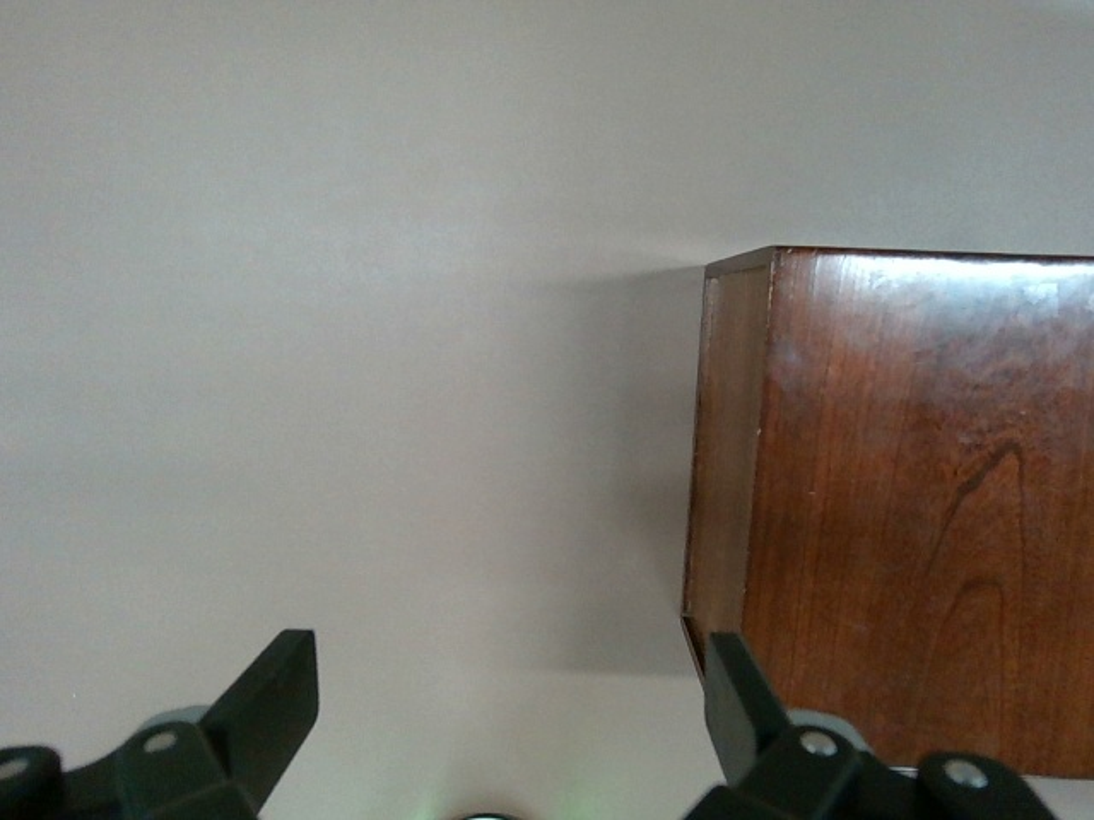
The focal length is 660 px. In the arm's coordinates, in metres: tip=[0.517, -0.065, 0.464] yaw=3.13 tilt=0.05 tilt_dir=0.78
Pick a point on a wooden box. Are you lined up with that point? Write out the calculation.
Wooden box: at (891, 533)
Where the gripper would land: (561, 419)
Gap right in the picture ≈ 0.215 m
Gap up in the picture ≈ -0.050 m
Picture right, in the arm's axes = (cos(yaw), sin(yaw)) = (cos(3.13), sin(3.13)) = (-1.000, 0.012)
Picture up, in the arm's axes = (-sin(yaw), cos(yaw)) = (-0.012, -1.000)
Move = gap right · picture right + gap up · picture up = 0.215 · (-1.000, 0.012) + (-0.050) · (-0.012, -1.000) = (-0.214, 0.053) m
New position = tip + move = (0.517, -0.065) + (-0.214, 0.053) = (0.303, -0.012) m
Distance to move = √((-0.214)² + 0.053²) = 0.220 m
Lined up (within 0.02 m)? 0.220 ≥ 0.02, so no
